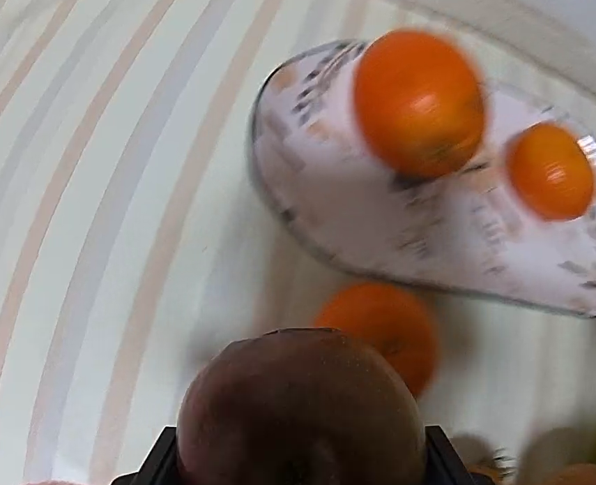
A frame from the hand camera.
closest to lens, the spot at column 311, row 474 or the spot at column 509, row 313:
the spot at column 311, row 474
far object the spot at column 210, row 415 vs the spot at column 263, row 172:
the spot at column 263, row 172
distance from camera to the spot at column 304, row 409:
3.3in
the spot at column 134, row 173 depth from viewpoint:
10.4in
the spot at column 324, row 347 depth value:
3.8in
d(the spot at column 210, row 415, the spot at column 134, row 173):
8.5in
